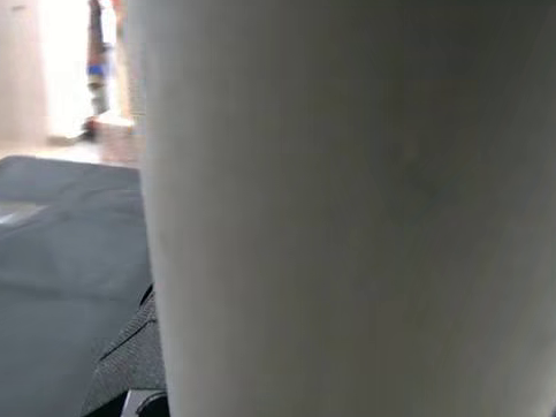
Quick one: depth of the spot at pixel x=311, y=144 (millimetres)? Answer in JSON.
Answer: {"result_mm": 43}
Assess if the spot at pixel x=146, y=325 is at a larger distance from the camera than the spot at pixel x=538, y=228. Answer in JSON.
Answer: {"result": true}
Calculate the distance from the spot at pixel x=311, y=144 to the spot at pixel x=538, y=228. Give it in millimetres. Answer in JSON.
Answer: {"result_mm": 23}
